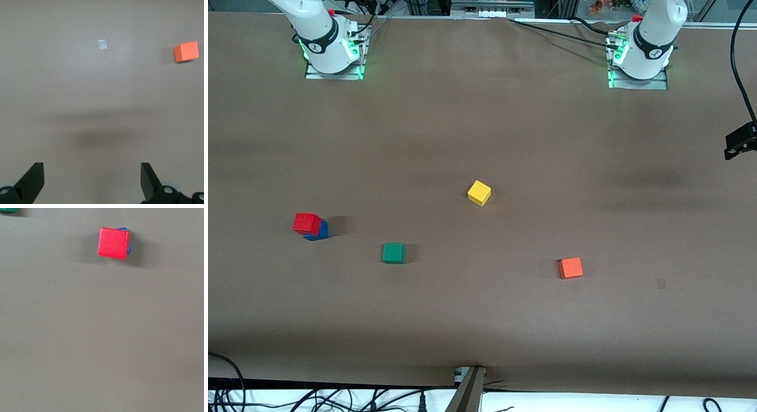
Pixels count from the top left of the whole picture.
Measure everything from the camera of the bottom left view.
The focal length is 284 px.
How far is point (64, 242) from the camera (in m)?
0.587
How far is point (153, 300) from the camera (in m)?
0.614
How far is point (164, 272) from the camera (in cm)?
59.9
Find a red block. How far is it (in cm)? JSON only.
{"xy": [113, 242], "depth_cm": 49.4}
